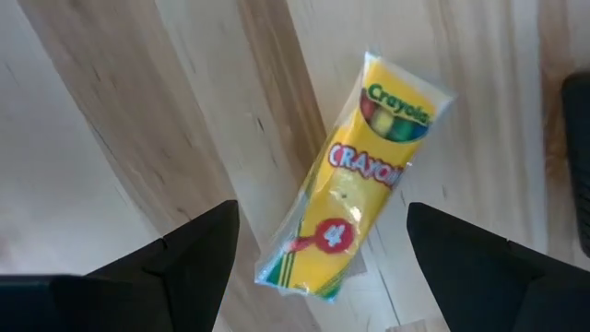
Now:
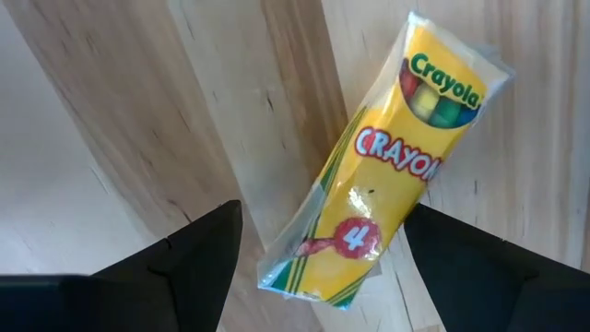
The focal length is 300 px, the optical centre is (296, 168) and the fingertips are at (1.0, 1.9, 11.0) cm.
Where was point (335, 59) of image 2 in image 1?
[312, 87]
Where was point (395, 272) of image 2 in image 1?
[378, 270]
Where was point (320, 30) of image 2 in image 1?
[298, 63]
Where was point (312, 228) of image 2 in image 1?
[298, 228]
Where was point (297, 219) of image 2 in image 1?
[287, 223]
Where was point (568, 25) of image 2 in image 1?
[507, 51]
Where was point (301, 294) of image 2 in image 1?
[292, 287]
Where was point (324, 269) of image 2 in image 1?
[309, 264]
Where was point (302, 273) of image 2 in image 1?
[291, 268]
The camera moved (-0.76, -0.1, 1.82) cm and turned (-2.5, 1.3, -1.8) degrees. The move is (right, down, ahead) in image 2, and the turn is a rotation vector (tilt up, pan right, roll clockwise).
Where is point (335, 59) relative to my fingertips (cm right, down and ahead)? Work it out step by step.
In image 1: (312, 87)
Lens distortion: small
Without the rotation = (312, 87) rotated by (2.5, -1.3, 1.8) degrees = (308, 73)
Disparity in x = 308 − 335 = -27 px
Pixels from centre = 308 − 296 = 12 px
Depth = (focal length × move right − pixels from centre × move ahead) / disparity = (300 × (-0.76) − 12 × 1.82) / (-27) = (-228 − 21.84) / (-27) = -249.84 / (-27) = 9.3 cm
Right of the camera = (x − centre x) × depth / focal length = (335 − 296) × 9.3 / 300 = 1.2 cm
Down from the camera = (y − centre y) × depth / focal length = (59 − 168) × 9.3 / 300 = -3.4 cm
Offset = (right, down, depth) − fingertips = (1.2, -3.4, 9.3) − (1.0, 1.9, 11.0) = (0.2, -5.3, -1.7) cm
Between the fingers? no
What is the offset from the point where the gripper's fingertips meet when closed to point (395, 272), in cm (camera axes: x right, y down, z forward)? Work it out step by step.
In image 1: (378, 270)
Lens distortion: small
Without the rotation = (378, 270) rotated by (2.5, -1.3, 1.8) degrees = (367, 257)
Disparity in x = 367 − 395 = -28 px
Pixels from centre = 367 − 296 = 71 px
Depth = (focal length × move right − pixels from centre × move ahead) / disparity = (300 × (-0.76) − 71 × 1.82) / (-28) = (-228 − 129.22) / (-28) = -357.22 / (-28) = 12.8 cm
Right of the camera = (x − centre x) × depth / focal length = (395 − 296) × 12.8 / 300 = 4.2 cm
Down from the camera = (y − centre y) × depth / focal length = (272 − 168) × 12.8 / 300 = 4.4 cm
Offset = (right, down, depth) − fingertips = (4.2, 4.4, 12.8) − (1.0, 1.9, 11.0) = (3.2, 2.5, 1.8) cm
Between the fingers? no
